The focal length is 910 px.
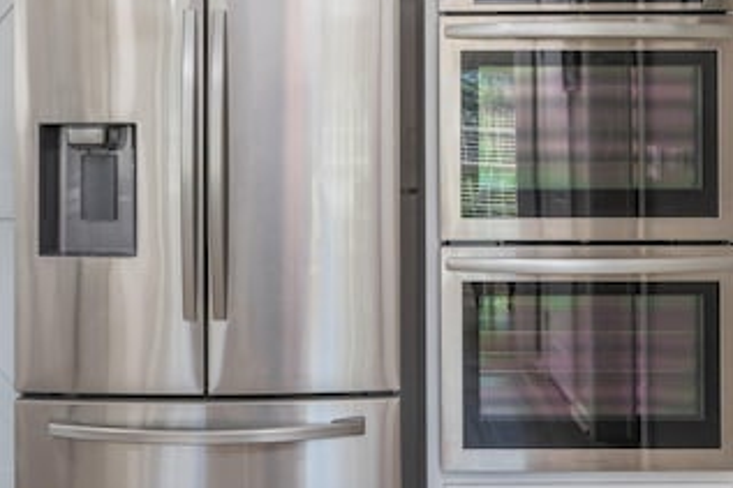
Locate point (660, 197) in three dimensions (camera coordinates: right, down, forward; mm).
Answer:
(751, -120, 2320)

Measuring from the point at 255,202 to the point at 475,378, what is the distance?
2.46ft

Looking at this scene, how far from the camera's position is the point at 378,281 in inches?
83.5

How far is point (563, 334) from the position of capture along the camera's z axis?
2.35 meters

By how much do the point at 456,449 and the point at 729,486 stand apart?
0.72 m

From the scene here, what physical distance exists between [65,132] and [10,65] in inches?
46.2

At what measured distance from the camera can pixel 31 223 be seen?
6.92 feet

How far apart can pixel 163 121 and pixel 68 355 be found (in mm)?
583

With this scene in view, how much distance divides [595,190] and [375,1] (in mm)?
751

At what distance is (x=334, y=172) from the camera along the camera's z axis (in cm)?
209

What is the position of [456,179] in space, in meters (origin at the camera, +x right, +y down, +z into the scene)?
(0.23, -0.17, 2.33)

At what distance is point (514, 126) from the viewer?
2305 millimetres

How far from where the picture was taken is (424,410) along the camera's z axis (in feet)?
8.83

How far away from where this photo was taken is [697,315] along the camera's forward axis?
235cm

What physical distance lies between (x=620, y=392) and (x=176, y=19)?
1.44m

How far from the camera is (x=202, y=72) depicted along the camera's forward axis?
2039 mm

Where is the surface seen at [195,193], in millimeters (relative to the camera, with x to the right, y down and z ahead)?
(-389, -118, 2065)

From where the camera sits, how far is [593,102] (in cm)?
229
